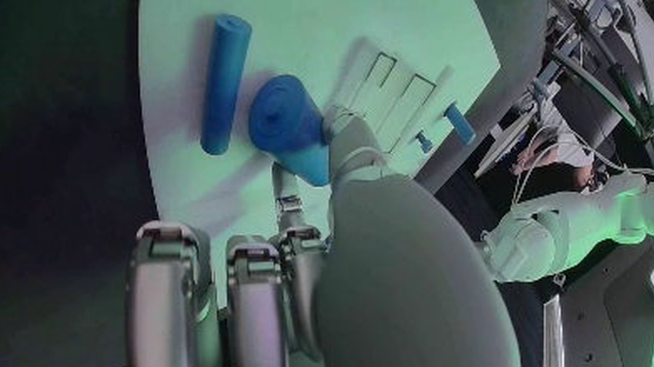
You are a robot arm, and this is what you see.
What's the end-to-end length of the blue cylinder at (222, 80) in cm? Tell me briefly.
The physical length of the blue cylinder at (222, 80) comes to roughly 5.0 centimetres.
